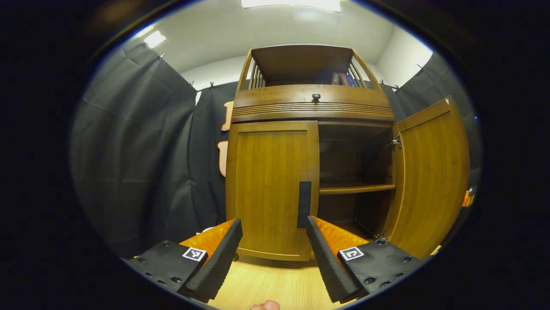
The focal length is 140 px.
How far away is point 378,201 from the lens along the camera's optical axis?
1.345 ft

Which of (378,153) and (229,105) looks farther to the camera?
(229,105)

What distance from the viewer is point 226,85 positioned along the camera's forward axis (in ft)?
3.54

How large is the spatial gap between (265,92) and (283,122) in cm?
15.5

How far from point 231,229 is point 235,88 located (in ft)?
4.11

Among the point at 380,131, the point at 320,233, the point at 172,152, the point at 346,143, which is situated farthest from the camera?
the point at 172,152

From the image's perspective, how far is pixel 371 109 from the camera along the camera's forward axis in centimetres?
34.6

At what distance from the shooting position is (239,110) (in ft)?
1.44

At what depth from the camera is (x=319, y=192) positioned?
14.28 inches

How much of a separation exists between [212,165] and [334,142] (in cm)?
87.9

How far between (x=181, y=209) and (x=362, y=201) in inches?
46.44

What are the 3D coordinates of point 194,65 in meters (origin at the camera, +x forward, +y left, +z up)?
(1.764, 1.564, 2.053)

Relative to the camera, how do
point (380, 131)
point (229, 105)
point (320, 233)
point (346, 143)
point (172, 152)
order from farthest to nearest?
point (229, 105)
point (172, 152)
point (346, 143)
point (380, 131)
point (320, 233)

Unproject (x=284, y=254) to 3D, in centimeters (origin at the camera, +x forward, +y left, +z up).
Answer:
(33.7, -3.3, -35.3)

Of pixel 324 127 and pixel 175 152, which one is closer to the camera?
pixel 324 127

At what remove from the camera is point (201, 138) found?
3.343ft

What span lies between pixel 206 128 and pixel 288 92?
875 mm

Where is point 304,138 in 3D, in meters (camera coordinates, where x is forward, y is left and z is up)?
(0.381, -0.088, 0.061)

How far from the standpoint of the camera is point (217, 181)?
98.8 cm

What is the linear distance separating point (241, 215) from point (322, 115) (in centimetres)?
42.9

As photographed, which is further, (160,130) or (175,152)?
(175,152)

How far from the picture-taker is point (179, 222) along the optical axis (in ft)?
2.43

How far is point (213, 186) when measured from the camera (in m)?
1.00
